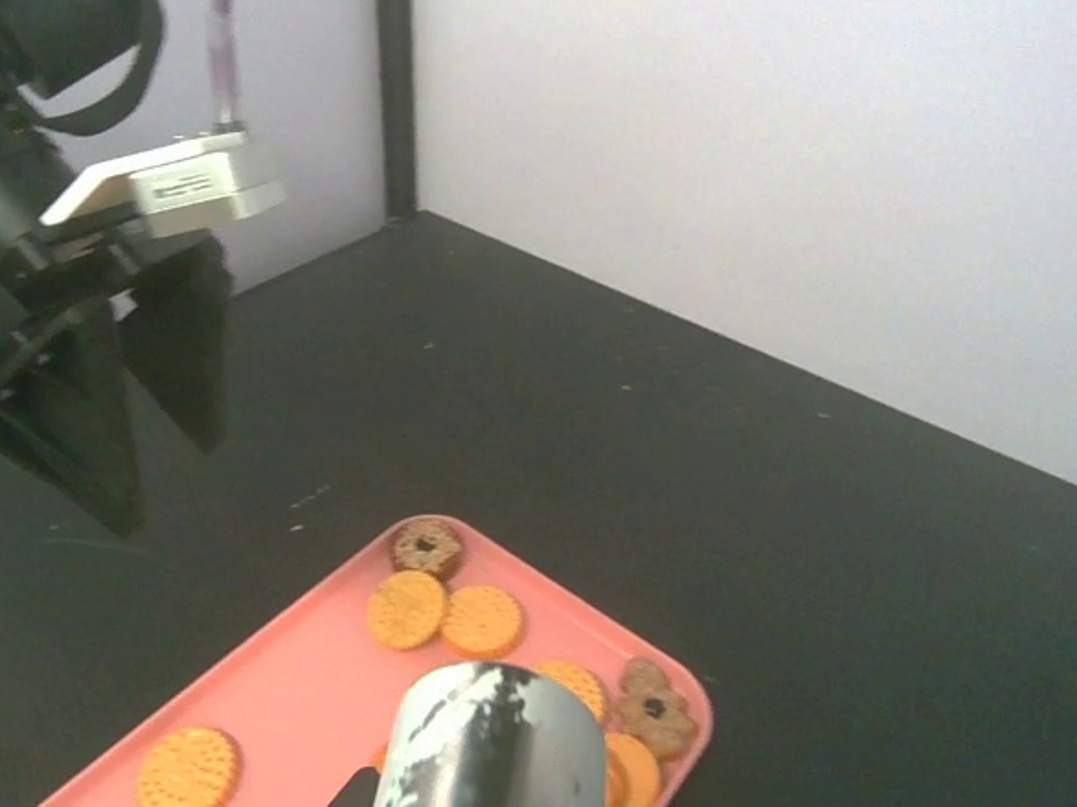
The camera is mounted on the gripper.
Q1. In this picture, how far from the camera is the orange cookie near (x=408, y=603)?
1) 11.5 inches
2) 18.2 inches
3) 7.3 inches
4) 4.6 inches
A1. 2) 18.2 inches

Q2. How broad is the orange cookie near (x=408, y=603)?
1) 0.6 inches
2) 0.4 inches
3) 1.0 inches
4) 1.7 inches
A2. 4) 1.7 inches

Q3. I'd like the distance from the camera to the pink tray.
1) 16.3 inches
2) 5.5 inches
3) 3.2 inches
4) 9.4 inches
A3. 1) 16.3 inches

Q4. Estimate the real-world distance between the pink tray near (x=311, y=725) and the orange cookie near (x=408, y=603).
1) 3.3 inches
2) 1.8 inches
A4. 1) 3.3 inches

